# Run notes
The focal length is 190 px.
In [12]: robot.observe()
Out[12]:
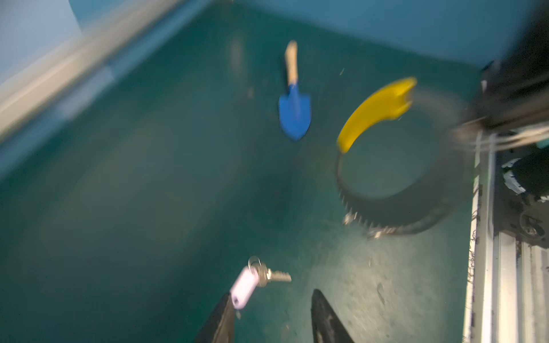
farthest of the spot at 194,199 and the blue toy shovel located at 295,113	the blue toy shovel located at 295,113
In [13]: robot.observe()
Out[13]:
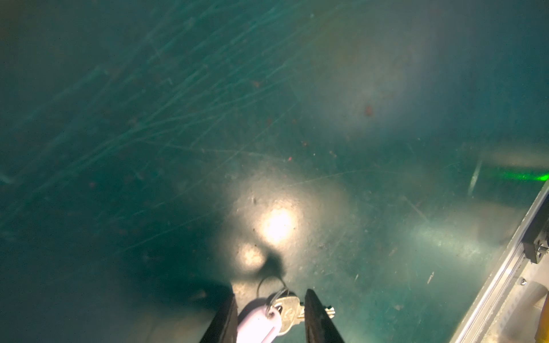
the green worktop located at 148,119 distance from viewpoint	2.7 inches
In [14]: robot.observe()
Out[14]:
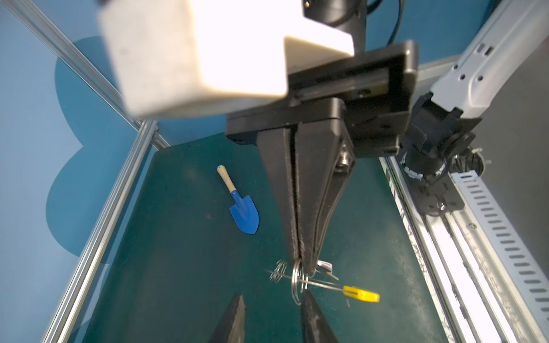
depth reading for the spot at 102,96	22.0 inches
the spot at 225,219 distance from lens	18.9 inches
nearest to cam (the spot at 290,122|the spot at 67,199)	the spot at 290,122
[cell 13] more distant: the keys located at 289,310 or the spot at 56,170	the keys located at 289,310
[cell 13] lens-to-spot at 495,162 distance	7.1 inches
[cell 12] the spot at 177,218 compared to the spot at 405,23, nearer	the spot at 177,218
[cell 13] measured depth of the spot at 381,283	5.8 inches
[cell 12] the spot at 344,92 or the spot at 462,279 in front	the spot at 462,279
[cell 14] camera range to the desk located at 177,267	17.9 inches
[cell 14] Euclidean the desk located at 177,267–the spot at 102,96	20.2 inches
